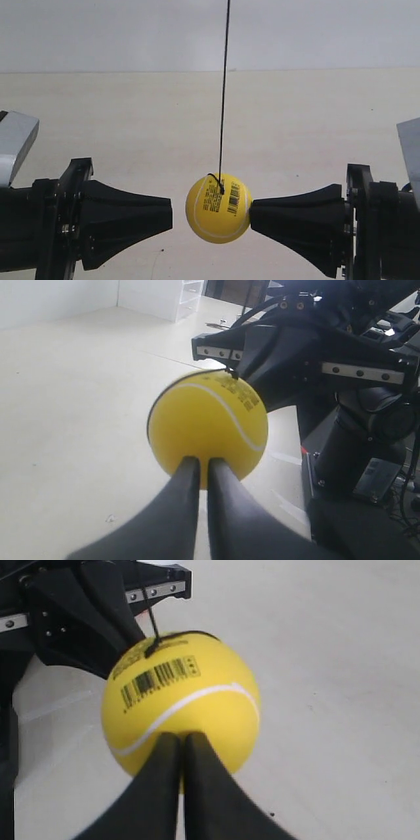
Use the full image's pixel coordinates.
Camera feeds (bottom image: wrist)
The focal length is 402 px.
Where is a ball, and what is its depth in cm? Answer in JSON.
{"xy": [181, 701], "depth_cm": 11.5}
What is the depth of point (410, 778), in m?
0.32
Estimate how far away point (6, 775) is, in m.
0.39
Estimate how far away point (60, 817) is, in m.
0.35
